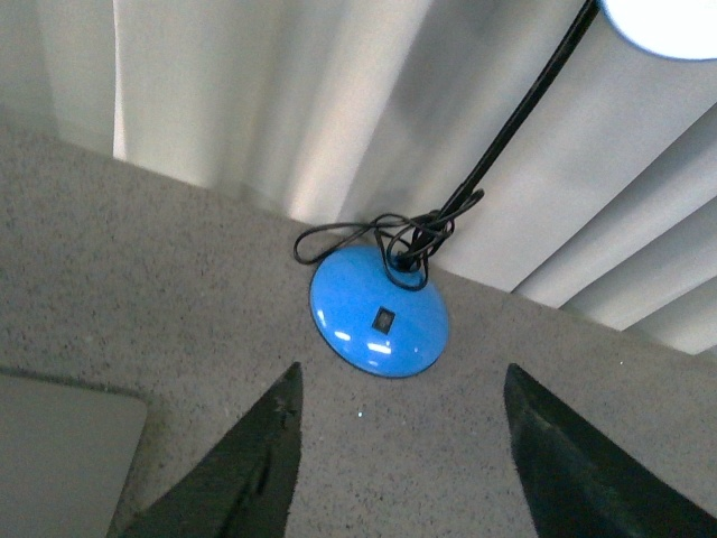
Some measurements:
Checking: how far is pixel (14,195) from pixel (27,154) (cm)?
About 5.0cm
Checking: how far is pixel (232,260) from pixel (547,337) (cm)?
About 35.1cm
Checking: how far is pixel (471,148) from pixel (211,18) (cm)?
About 23.4cm
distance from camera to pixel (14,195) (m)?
About 0.348m
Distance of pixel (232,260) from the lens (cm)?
About 39.4cm
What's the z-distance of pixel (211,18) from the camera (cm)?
About 31.2cm
